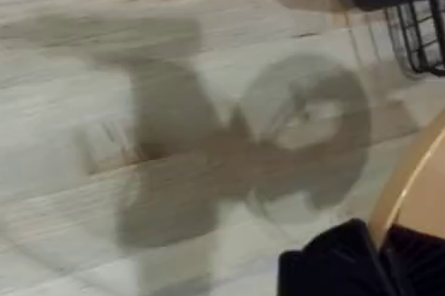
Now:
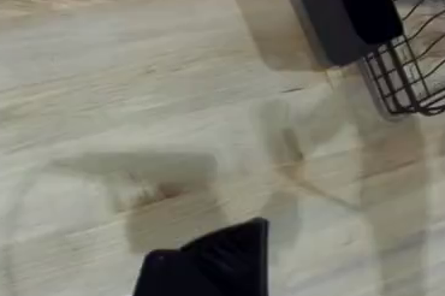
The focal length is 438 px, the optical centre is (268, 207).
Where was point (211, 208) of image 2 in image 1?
[199, 173]
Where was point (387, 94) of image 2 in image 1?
[415, 48]
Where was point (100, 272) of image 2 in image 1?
[70, 241]
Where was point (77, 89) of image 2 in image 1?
[38, 17]
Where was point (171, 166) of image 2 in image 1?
[155, 122]
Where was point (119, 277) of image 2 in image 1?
[93, 247]
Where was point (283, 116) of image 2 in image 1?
[291, 66]
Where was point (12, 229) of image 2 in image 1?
out of view
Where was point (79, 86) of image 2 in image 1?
[41, 12]
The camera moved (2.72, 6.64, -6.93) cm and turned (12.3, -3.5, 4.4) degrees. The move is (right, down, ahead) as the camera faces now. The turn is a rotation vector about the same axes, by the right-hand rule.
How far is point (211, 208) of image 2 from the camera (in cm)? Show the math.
In image 1: (199, 173)
Lens distortion: small
Corrected for the turn = (199, 173) rotated by (-12.3, 3.5, -4.4) degrees = (227, 272)
Disparity in y = 272 - 208 = 64 px
Pixels from centre = 272 - 207 = 65 px
Depth = (focal length · move down - pixels from centre · move ahead) / disparity = (438 · 6.64 - 65 · (-6.93)) / 64 = (2908.32 - (-450.45)) / 64 = 3358.77 / 64 = 52.5 cm
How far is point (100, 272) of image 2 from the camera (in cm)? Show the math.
In image 1: (70, 241)
Lens distortion: small
Corrected for the turn = (70, 241) rotated by (-12.3, 3.5, -4.4) degrees = (100, 351)
Disparity in y = 351 - 272 = 79 px
Pixels from centre = 351 - 207 = 144 px
Depth = (focal length · move down - pixels from centre · move ahead) / disparity = (438 · 6.64 - 144 · (-6.93)) / 79 = (2908.32 - (-997.92)) / 79 = 3906.24 / 79 = 49.4 cm
